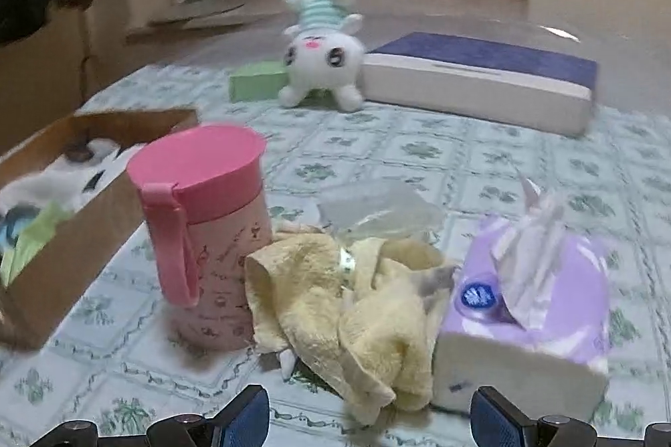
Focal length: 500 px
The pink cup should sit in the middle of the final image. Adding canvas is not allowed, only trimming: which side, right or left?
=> right
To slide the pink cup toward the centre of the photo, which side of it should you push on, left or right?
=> left
